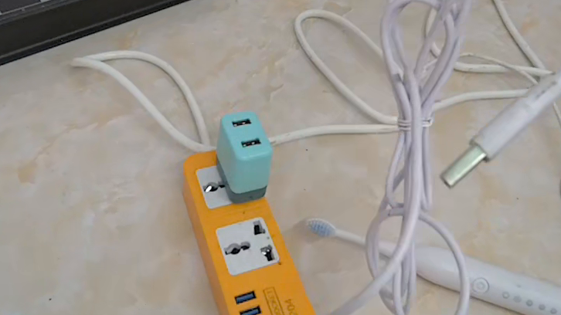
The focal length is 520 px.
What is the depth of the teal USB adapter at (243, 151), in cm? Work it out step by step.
True size ≈ 5.6 cm
Endpoints: (239, 113), (250, 201)
Apparent size = √((250 - 239)² + (201 - 113)²) = 89 px
Distance from the camera = focal length × true size / apparent size = 520 × 5.6 / 89 = 32.7 cm
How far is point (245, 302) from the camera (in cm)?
31.1
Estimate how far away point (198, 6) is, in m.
0.561
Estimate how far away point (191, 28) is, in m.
0.532
